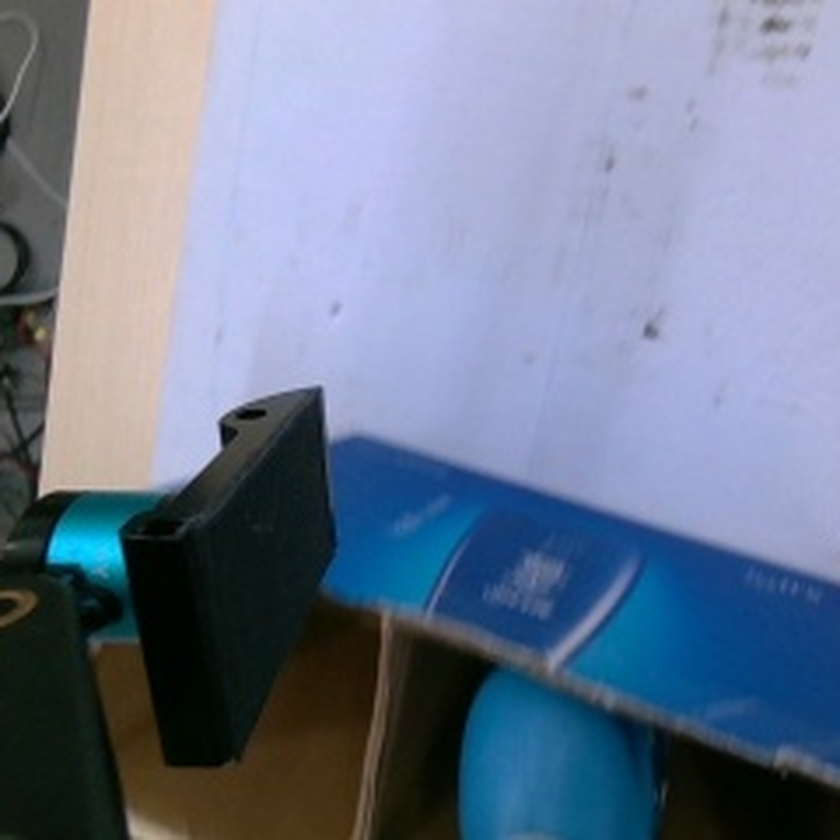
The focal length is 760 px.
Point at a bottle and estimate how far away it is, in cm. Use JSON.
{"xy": [554, 750], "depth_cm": 20.8}
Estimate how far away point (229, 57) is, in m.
0.373
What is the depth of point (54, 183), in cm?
117.5
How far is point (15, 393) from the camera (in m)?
1.279
